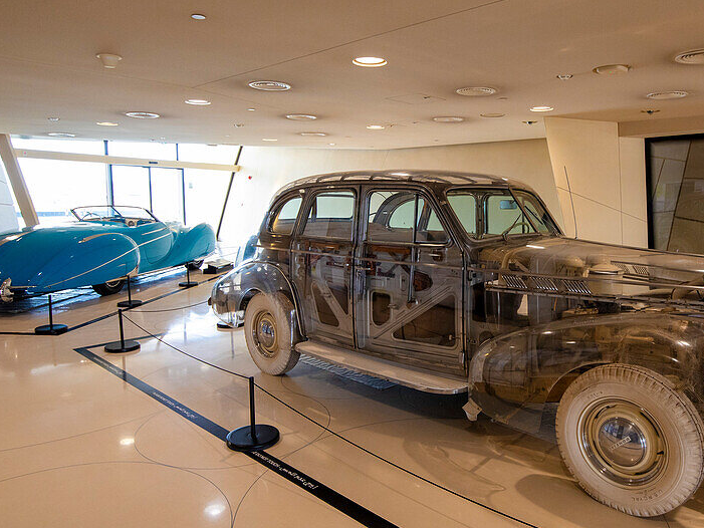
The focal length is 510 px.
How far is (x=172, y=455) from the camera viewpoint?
12.3 feet

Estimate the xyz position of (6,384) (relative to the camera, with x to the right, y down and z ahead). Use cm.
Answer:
(-323, 115, 524)

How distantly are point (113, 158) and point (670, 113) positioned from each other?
1443 centimetres

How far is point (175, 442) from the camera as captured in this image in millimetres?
3925

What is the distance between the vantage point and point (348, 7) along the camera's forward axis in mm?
3079

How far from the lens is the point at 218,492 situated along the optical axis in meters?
3.24

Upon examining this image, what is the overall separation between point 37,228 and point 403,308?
694cm

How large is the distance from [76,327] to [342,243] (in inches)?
182

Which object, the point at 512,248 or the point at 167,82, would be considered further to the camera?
the point at 167,82

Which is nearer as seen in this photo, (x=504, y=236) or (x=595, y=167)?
(x=504, y=236)

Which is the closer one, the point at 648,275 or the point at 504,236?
the point at 648,275

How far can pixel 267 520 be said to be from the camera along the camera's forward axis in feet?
9.63

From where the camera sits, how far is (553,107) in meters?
6.48

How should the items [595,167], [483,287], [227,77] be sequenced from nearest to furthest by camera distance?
[483,287] → [227,77] → [595,167]

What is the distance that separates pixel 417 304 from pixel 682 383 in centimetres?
194

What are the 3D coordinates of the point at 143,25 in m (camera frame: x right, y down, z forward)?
(-1.39, -1.62, 3.68)

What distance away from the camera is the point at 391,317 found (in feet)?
13.8

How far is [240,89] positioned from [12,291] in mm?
4350

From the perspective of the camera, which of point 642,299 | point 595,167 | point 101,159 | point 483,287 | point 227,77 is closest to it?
point 642,299

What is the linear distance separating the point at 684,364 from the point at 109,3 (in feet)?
12.9

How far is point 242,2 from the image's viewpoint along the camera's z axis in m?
3.12

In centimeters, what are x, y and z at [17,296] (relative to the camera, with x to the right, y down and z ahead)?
(-464, 47, 778)

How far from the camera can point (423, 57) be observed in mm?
4171
